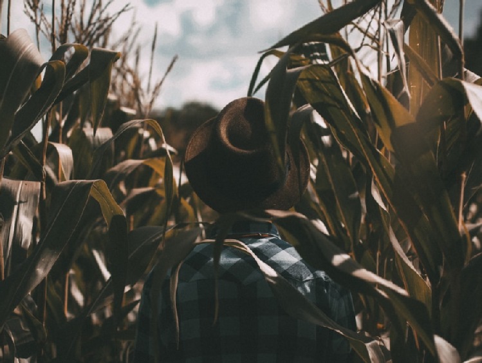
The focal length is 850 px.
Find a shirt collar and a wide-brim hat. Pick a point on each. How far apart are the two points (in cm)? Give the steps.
Shirt collar: pixel (247, 229), depth: about 211.1 cm
Wide-brim hat: pixel (243, 162), depth: about 199.6 cm
Difference in the image plane: about 16.5 cm
Depth difference = 211.1 - 199.6 = 11.5 cm
Straight-line distance = sqrt(difference in the image plane^2 + depth difference^2) = sqrt(16.5^2 + 11.5^2) = 20.1 cm
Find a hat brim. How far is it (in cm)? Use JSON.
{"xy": [231, 201], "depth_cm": 204.4}
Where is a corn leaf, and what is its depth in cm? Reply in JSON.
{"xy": [369, 156], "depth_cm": 183.7}
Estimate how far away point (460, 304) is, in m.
1.739
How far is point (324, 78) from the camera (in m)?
1.851
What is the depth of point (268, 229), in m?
2.137
